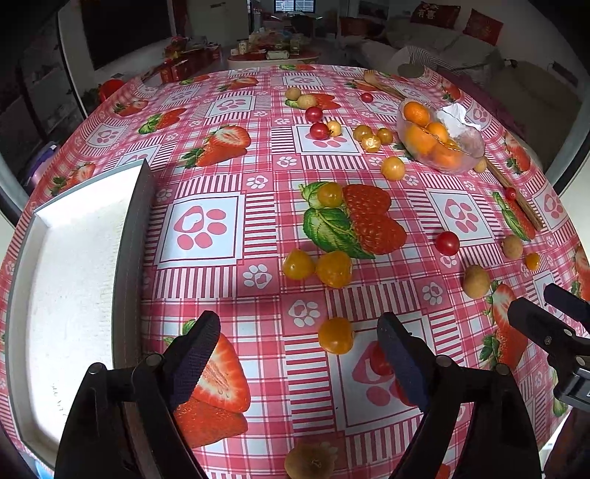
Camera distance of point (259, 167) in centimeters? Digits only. 21.2
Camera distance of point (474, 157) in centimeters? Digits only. 17.5
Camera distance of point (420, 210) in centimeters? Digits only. 19.0
